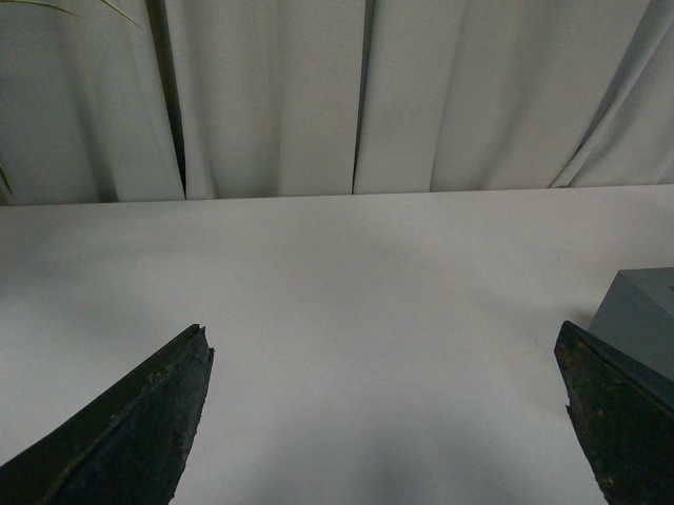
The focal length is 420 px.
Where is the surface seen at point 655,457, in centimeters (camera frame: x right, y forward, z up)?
(5.2, 6.8, -3.2)

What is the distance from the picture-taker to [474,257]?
0.47m

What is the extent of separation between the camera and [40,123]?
45.9cm

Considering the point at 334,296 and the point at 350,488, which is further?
the point at 334,296

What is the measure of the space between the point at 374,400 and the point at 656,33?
20.30 inches

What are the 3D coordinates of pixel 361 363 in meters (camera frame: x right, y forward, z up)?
(0.020, 0.333, -0.083)

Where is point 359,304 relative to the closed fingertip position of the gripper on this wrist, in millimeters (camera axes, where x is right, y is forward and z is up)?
(11, 290, -24)

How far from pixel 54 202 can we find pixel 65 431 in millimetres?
565

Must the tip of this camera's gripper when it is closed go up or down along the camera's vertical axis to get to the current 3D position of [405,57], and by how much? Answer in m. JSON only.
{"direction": "up", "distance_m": 0.235}

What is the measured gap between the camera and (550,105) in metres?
0.52

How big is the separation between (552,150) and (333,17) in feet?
1.12

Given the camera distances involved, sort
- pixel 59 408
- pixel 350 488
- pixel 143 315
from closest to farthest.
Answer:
pixel 350 488 < pixel 59 408 < pixel 143 315

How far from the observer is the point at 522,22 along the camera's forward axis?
1.499 ft

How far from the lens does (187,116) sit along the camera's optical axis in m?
0.47

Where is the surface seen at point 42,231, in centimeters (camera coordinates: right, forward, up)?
(-33.4, 47.4, 3.0)

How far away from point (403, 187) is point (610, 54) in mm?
279

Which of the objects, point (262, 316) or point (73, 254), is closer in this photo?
point (262, 316)

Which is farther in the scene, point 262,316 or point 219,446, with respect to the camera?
point 262,316

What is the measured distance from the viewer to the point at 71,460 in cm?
6.0

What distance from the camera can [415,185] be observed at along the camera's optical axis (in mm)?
570

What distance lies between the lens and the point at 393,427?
0.29 m

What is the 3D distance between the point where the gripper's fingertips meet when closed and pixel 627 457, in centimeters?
5.3

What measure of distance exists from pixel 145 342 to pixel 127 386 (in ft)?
0.98

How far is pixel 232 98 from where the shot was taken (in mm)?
473

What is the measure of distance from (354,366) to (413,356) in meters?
0.05

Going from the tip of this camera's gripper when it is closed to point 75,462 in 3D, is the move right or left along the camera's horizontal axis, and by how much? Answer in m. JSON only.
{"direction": "left", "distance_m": 0.048}

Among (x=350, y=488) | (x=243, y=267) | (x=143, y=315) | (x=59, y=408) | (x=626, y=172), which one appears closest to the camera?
(x=350, y=488)
